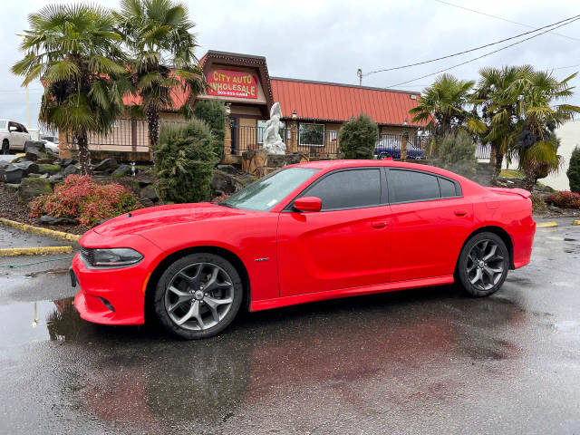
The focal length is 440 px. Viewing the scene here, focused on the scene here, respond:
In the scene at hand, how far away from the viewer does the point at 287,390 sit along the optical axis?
294cm

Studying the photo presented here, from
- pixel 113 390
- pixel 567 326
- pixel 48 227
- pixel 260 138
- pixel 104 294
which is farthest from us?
pixel 260 138

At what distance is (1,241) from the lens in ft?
25.3

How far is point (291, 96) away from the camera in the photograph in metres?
24.0

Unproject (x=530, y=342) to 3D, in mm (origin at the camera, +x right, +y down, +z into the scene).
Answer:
(2063, 1068, 3791)

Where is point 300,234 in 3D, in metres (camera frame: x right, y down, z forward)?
(0.09, 0.15, 3.93)

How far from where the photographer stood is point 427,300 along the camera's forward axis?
193 inches

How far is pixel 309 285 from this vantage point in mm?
4012

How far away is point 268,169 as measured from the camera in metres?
14.6

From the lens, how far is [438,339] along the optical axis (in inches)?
150

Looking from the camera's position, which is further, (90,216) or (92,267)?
(90,216)

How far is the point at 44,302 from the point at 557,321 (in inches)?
206

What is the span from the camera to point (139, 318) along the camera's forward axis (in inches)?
137

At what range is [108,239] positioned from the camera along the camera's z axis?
353 cm

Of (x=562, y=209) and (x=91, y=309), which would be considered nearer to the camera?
(x=91, y=309)

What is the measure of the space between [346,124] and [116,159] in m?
8.22

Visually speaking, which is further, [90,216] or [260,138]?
[260,138]

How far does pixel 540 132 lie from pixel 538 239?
6997 mm

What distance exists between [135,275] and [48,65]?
351 inches

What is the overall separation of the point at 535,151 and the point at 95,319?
49.6ft

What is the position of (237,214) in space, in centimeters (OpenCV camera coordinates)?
(-47, -3, 396)

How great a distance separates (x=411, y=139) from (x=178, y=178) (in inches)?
634

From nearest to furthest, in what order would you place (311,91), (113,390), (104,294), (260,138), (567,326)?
(113,390) < (104,294) < (567,326) < (260,138) < (311,91)
